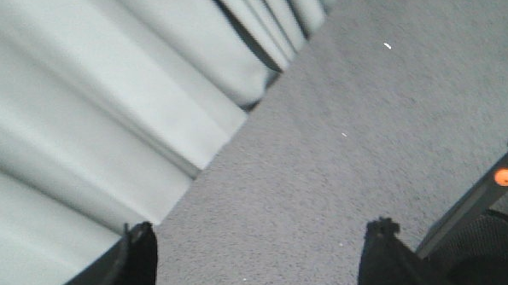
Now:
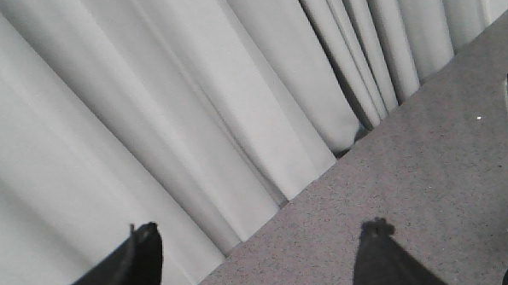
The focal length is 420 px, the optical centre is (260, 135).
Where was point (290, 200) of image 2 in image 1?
[202, 169]
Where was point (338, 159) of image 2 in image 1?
[248, 113]
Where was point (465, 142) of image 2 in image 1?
[376, 77]
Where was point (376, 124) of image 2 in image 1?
[285, 66]
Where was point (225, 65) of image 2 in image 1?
[78, 31]
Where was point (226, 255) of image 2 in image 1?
hidden
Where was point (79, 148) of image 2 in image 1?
out of view
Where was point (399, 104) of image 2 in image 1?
[307, 40]
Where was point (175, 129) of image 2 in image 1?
[26, 125]
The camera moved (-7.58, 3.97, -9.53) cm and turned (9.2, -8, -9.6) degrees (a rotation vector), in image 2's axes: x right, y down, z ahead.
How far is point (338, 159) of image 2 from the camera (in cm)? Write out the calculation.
In image 1: (248, 113)
Lens distortion: small
Without the rotation = (248, 113) rotated by (-9.2, 8, 9.6) degrees = (305, 184)
Parallax in x = 305 - 338 = -33 px
Pixels from centre = 305 - 260 = 45 px
Depth = (focal length * move right - pixels from centre * move ahead) / parallax = (420 * (-7.58) - 45 * (-9.53)) / (-33) = (-3183.6 - (-428.85)) / (-33) = -2754.75 / (-33) = 83.5 cm
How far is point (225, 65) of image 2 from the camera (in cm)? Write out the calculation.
In image 1: (78, 31)
Lens distortion: small
Without the rotation = (78, 31) rotated by (-9.2, 8, 9.6) degrees = (161, 81)
Parallax in x = 161 - 225 = -64 px
Pixels from centre = 161 - 260 = -99 px
Depth = (focal length * move right - pixels from centre * move ahead) / parallax = (420 * (-7.58) - (-99) * (-9.53)) / (-64) = (-3183.6 - 943.47) / (-64) = -4127.07 / (-64) = 64.5 cm
